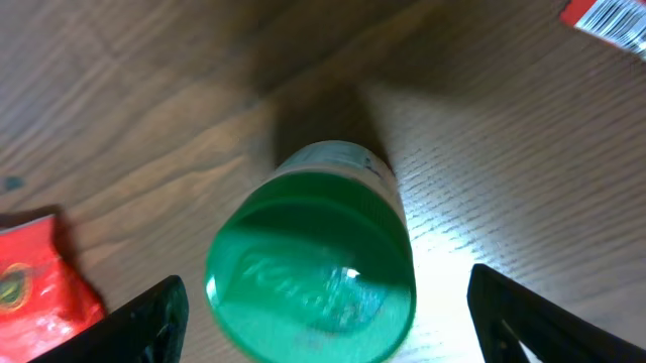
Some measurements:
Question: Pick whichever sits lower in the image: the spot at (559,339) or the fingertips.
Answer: In the image, the spot at (559,339) appears lower than the fingertips.

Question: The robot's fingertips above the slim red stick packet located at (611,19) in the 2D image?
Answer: No.

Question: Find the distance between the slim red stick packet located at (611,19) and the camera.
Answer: About 13.4 cm.

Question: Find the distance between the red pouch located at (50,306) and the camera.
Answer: About 20.0 cm.

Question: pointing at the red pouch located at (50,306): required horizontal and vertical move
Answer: Move the gripper 16.7 cm left and 8.3 cm down.

